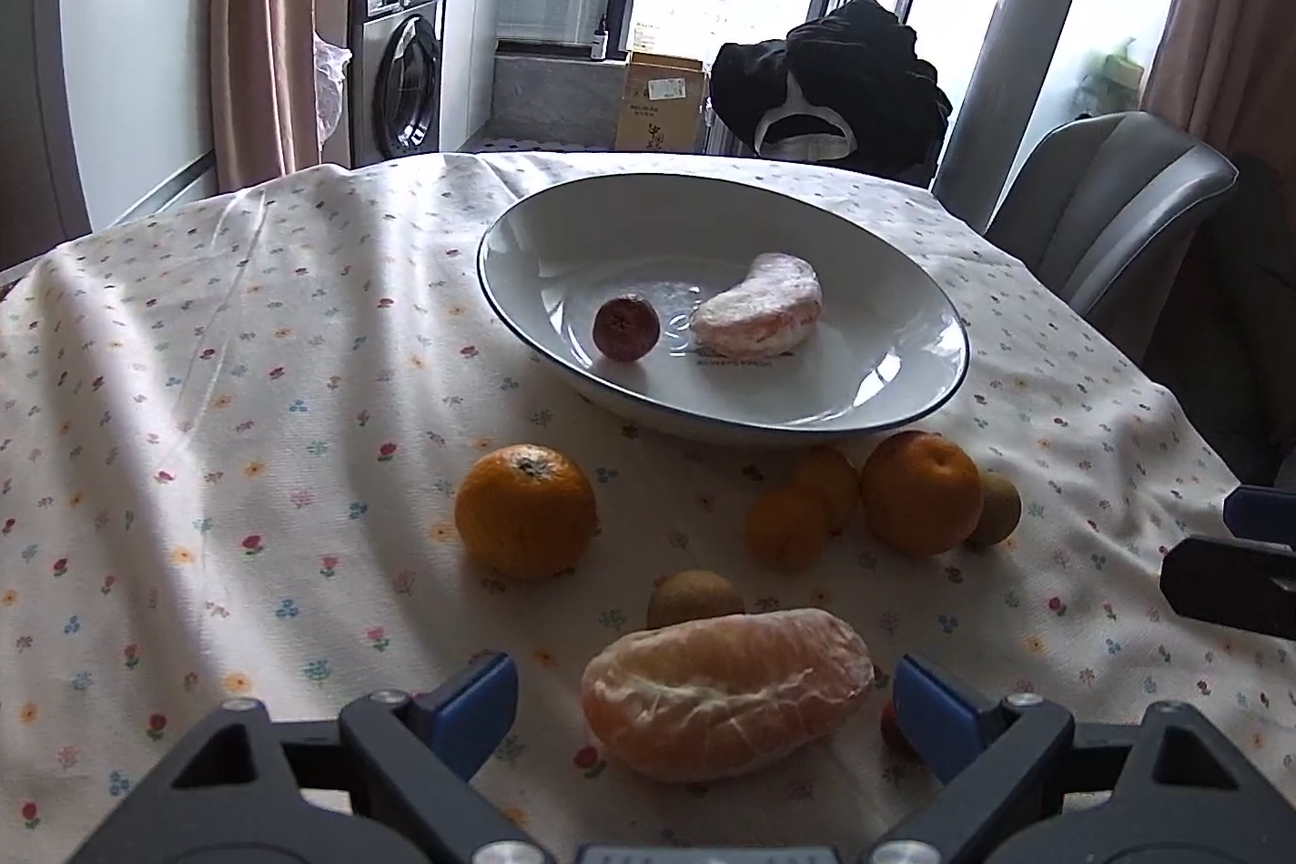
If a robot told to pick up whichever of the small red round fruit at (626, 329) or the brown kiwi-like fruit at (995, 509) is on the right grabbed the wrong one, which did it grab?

the small red round fruit

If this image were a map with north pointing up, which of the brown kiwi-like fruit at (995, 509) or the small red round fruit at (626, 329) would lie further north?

the small red round fruit

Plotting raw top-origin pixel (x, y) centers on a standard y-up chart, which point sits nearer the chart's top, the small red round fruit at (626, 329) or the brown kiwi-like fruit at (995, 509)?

the brown kiwi-like fruit

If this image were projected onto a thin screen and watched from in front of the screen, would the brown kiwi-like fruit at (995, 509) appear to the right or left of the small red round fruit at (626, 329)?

right

